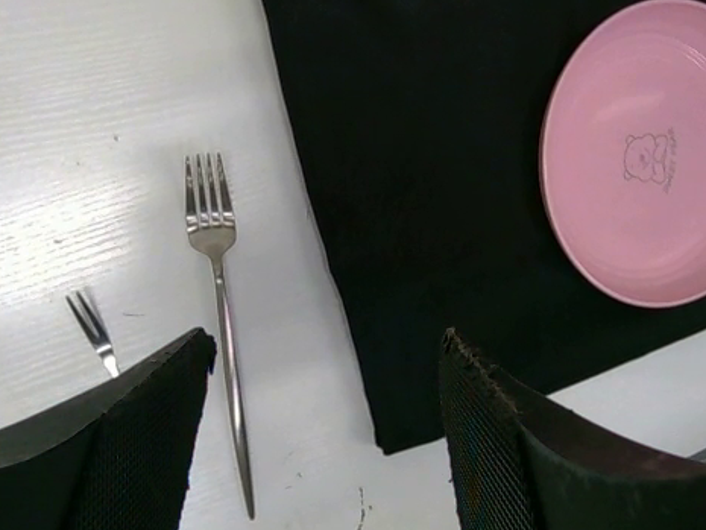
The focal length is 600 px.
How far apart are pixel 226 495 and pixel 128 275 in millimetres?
147

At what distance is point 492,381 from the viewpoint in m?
0.11

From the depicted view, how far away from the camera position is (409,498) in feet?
1.31

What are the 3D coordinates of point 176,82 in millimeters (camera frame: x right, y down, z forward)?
(-97, -100, 327)

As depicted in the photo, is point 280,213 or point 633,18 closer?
point 280,213

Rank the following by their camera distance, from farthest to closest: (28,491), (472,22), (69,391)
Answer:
(472,22), (69,391), (28,491)

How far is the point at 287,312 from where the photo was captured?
360mm

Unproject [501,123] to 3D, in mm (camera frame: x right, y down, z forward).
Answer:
(94, -89, 379)

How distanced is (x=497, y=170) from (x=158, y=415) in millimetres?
313

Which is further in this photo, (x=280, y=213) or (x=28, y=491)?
(x=280, y=213)

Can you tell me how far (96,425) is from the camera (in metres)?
0.09

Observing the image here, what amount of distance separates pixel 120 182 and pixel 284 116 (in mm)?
99

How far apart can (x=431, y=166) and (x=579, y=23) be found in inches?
5.45

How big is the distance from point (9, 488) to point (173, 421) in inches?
2.33

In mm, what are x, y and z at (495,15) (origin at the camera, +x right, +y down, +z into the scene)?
(88, -154, 370)

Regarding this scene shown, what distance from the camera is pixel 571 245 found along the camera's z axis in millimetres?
394

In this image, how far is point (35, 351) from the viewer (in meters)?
0.32

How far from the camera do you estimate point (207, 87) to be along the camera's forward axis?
0.33m

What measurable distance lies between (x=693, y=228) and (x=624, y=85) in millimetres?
116

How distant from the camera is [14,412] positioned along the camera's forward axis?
0.32 m

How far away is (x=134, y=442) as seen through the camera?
0.322ft

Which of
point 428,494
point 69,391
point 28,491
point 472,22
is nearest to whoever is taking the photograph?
point 28,491

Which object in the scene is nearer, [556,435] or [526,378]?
[556,435]
